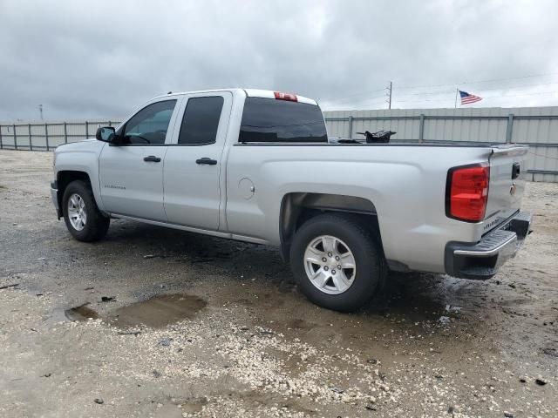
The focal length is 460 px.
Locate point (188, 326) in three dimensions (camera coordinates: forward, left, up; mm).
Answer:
(3746, 736, -964)

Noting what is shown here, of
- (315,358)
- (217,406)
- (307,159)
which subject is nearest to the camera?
(217,406)

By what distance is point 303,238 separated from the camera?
13.4 ft

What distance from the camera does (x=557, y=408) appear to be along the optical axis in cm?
268

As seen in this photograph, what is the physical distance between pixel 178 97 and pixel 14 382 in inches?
134

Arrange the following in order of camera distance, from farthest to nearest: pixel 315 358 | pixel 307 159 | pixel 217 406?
1. pixel 307 159
2. pixel 315 358
3. pixel 217 406

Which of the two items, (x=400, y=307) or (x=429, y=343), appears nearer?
(x=429, y=343)

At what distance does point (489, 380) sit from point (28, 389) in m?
2.91

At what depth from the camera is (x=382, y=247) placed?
3.86m

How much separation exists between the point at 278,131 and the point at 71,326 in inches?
110

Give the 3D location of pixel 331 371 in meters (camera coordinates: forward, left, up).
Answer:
(3.08, -0.35, -1.09)

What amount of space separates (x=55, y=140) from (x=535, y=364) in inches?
1538

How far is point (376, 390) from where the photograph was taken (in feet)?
9.41

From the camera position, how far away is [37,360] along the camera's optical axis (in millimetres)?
3152

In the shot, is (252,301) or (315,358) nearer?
(315,358)

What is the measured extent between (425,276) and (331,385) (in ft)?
8.58

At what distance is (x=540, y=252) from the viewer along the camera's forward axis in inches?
242

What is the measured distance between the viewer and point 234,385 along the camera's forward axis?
9.53ft

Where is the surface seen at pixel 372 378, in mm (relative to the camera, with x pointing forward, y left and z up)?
(3010, -614, -1111)

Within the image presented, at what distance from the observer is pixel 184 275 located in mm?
5086

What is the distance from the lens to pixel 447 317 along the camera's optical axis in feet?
13.2

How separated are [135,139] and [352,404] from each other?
414cm
